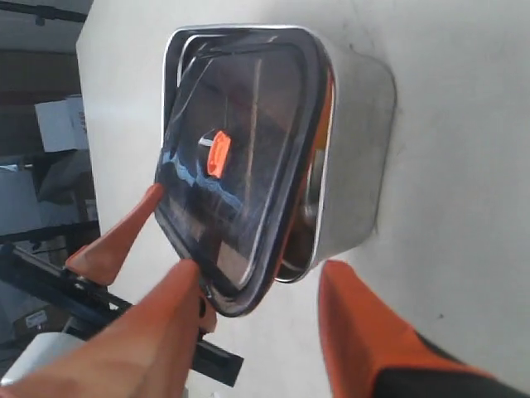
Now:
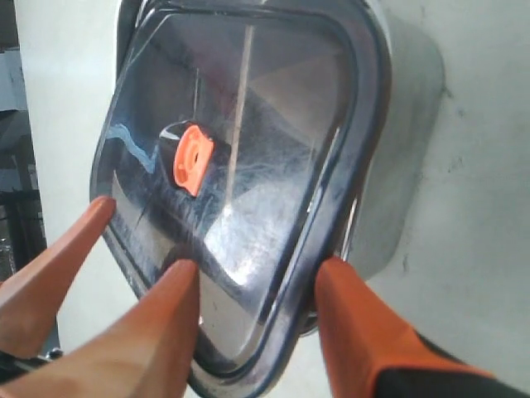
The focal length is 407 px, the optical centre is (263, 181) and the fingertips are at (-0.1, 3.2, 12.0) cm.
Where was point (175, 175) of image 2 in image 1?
[208, 168]
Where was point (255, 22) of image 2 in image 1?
[262, 56]
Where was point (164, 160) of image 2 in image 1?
[200, 159]
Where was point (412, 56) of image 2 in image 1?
[362, 77]
